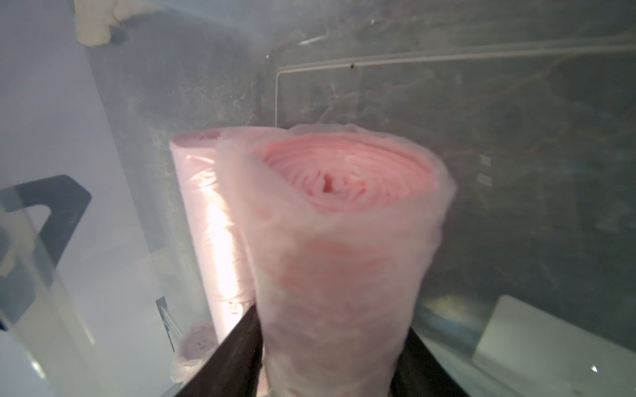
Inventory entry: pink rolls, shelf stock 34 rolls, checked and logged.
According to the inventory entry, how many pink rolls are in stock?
34 rolls
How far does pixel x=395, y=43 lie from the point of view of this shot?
0.067 meters
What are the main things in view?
Pink rolls, black gripper fingers, a grey surface, a pale flat object
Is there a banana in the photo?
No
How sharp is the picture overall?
Somewhat soft and blurry
